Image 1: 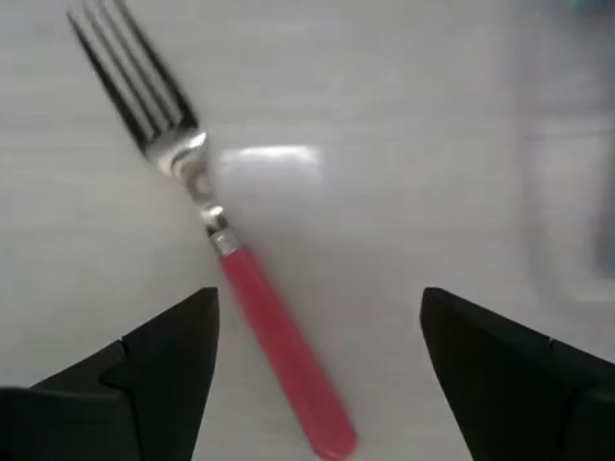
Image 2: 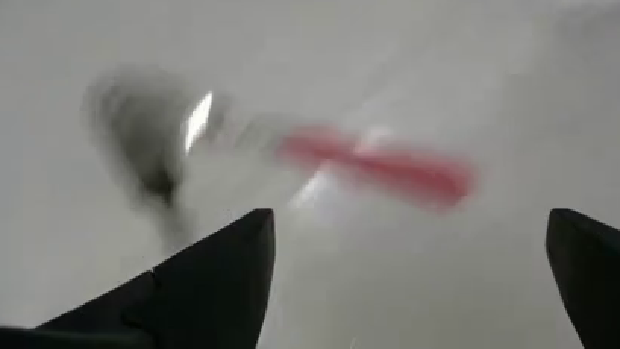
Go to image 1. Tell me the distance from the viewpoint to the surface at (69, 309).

17 centimeters

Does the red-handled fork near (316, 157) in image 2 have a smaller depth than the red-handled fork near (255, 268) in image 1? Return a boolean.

false

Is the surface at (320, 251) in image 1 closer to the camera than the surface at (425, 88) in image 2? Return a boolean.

true

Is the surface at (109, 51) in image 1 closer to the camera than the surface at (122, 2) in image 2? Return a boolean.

true

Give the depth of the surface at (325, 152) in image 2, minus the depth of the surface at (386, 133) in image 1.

8 centimeters

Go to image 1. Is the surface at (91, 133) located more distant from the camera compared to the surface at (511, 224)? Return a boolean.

false

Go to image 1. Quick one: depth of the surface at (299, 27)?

19 centimeters

